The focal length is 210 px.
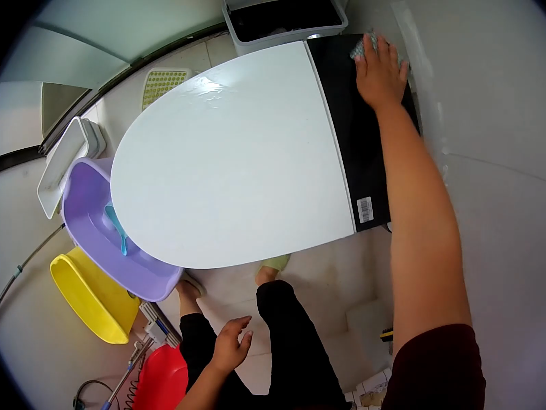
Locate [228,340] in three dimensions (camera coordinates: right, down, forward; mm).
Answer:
(-95, 269, 355)

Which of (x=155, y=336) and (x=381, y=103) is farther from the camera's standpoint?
(x=155, y=336)

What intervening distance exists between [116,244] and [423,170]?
96.3cm

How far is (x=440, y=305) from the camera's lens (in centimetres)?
12.6

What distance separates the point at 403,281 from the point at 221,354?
0.362m

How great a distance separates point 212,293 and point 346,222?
850 mm

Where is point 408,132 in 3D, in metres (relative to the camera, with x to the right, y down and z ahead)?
(0.183, -0.104, 0.234)

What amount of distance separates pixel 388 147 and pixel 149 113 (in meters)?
0.410

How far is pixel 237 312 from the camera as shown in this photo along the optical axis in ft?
3.378

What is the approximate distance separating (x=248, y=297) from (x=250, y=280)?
0.388 ft

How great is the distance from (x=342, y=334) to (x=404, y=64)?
1.318 metres

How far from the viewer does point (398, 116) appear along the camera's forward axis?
9.55 inches

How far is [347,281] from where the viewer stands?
0.967 m

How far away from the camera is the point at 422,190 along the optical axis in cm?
20.4

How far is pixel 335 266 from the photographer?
956mm

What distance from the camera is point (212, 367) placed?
317 mm

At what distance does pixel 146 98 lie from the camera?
1.854 ft

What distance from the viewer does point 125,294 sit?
0.804 m

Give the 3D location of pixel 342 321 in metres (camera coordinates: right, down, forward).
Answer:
(0.389, 0.664, 1.023)
